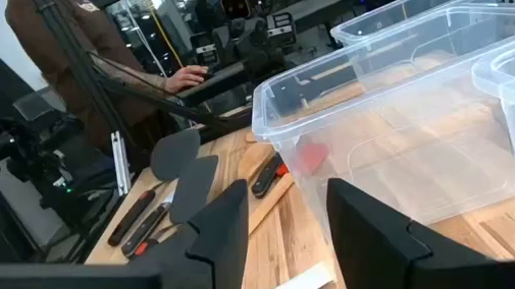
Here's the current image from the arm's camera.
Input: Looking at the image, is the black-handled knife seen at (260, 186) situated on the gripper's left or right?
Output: left
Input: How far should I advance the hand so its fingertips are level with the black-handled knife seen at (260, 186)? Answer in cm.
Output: 31.6 cm
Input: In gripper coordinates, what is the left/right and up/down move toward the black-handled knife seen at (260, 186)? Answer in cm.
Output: left 1.1 cm and down 18.0 cm
